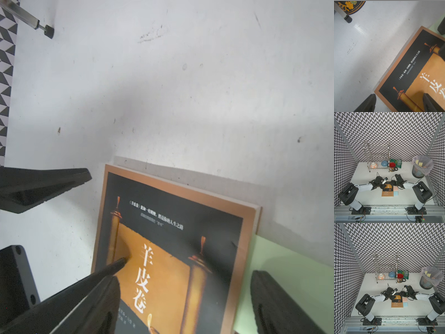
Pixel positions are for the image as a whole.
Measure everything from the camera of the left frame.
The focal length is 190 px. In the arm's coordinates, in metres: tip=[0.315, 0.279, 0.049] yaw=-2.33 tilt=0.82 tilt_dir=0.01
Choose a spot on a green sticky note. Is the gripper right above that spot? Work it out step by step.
Green sticky note: pixel (311, 289)
Where the gripper would land: (197, 257)
Gap right in the picture ≈ 0.059 m
Gap up in the picture ≈ -0.004 m
Picture right, in the arm's axes = (cos(yaw), sin(yaw)) = (cos(-2.33), sin(-2.33)) = (-0.688, -0.725)
Picture up, in the arm's axes = (-sin(yaw), cos(yaw)) = (0.725, -0.688)
Move = gap right · picture right + gap up · picture up = 0.059 · (-0.688, -0.725) + (-0.004) · (0.725, -0.688) = (-0.043, -0.040) m
Goal = tip + move = (0.315, 0.279) + (-0.043, -0.040) = (0.272, 0.239) m
Length of the move = √((-0.043)² + (-0.040)²) = 0.059 m
Lined up (within 0.02 m)? 0.059 ≥ 0.02, so no
